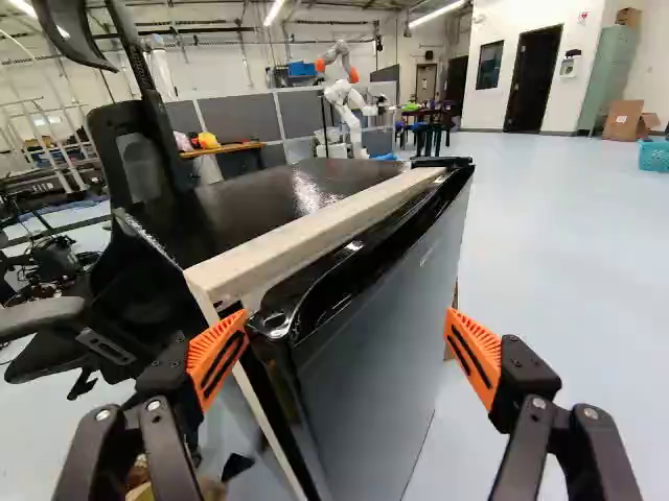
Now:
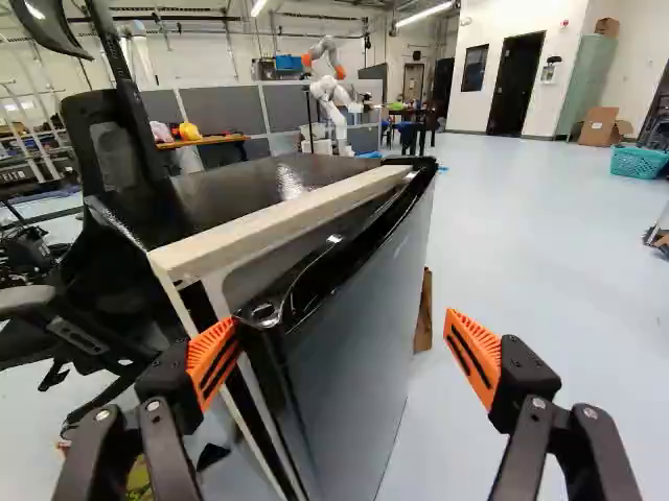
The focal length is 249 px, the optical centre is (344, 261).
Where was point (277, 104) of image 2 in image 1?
[292, 111]
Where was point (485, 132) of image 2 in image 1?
[502, 129]
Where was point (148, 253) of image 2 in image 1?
[184, 271]
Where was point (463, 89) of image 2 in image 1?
[478, 87]
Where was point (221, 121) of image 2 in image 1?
[238, 129]
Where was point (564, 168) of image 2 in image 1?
[589, 164]
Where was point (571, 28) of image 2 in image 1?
[590, 20]
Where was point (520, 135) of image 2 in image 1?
[539, 131]
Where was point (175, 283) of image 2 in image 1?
[215, 304]
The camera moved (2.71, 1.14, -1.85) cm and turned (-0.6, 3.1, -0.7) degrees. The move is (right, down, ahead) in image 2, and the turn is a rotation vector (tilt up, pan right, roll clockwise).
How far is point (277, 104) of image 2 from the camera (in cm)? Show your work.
Match in image 1: (292, 111)
Lens distortion: small
Without the rotation = (292, 111) rotated by (0.6, -3.1, 0.7) degrees = (279, 105)
Parallax in x = 279 - 277 = 2 px, too small to triangulate
Depth ≈ 273.2 cm
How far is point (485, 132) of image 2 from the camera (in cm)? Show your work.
Match in image 1: (502, 129)
Lens distortion: small
Without the rotation = (502, 129) rotated by (0.6, -3.1, 0.7) degrees = (486, 132)
Parallax in x = 486 - 485 = 1 px, too small to triangulate
Depth ≈ 644.5 cm
